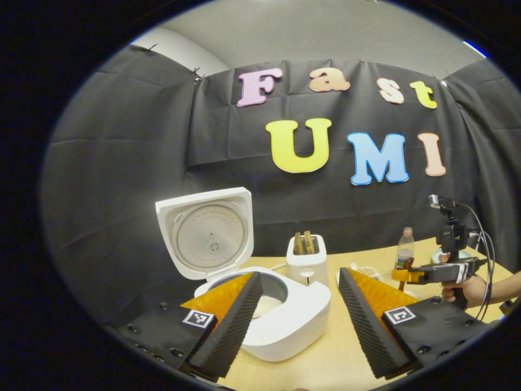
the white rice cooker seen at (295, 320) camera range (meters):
0.22
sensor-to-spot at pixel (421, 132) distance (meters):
0.64
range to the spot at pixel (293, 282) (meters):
0.38
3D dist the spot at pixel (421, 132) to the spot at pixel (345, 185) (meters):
0.67
